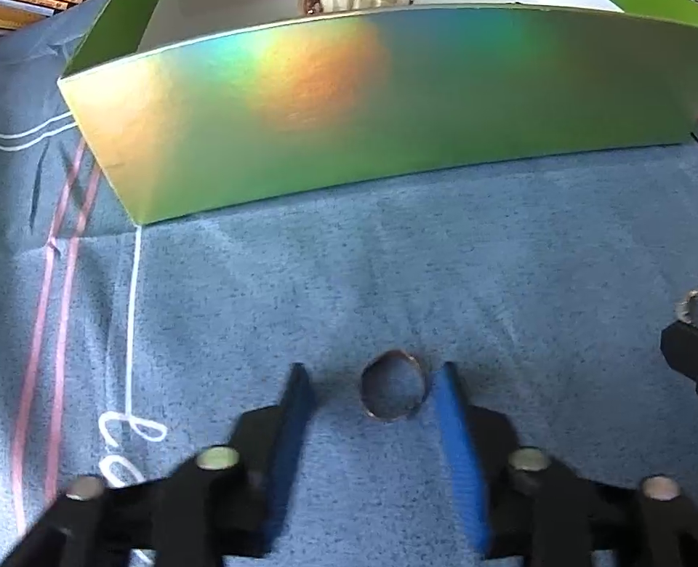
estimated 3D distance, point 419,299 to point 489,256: 3.1 cm
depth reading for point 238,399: 13.0 cm
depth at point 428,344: 13.7 cm
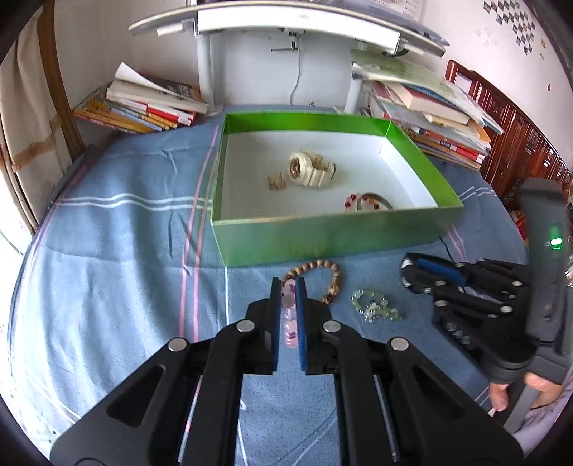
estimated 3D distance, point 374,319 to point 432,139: 40.2 cm
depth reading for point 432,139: 37.0 cm
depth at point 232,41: 36.2 cm
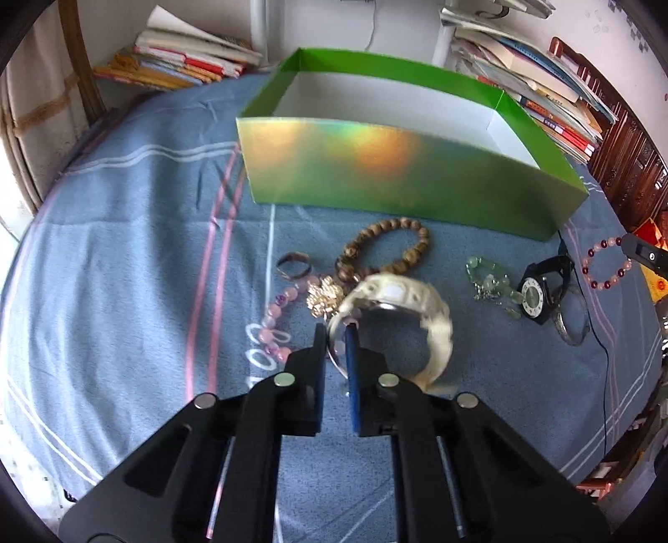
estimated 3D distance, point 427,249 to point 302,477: 16.4 cm
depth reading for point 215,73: 29.7 cm
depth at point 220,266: 15.7 cm
